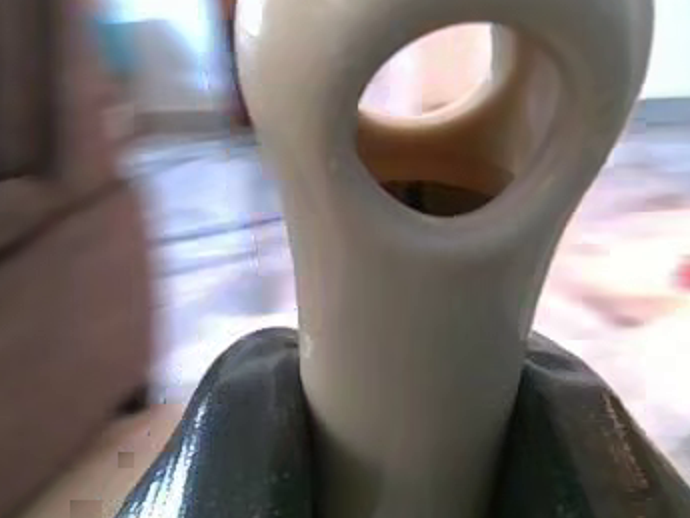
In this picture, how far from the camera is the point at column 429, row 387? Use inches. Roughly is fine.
3 in

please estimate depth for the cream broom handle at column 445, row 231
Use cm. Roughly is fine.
6 cm

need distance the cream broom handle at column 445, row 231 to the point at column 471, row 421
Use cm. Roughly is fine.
2 cm

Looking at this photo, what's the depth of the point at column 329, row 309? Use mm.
68 mm

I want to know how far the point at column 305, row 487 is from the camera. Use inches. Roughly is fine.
3 in

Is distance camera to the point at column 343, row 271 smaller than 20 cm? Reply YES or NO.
YES

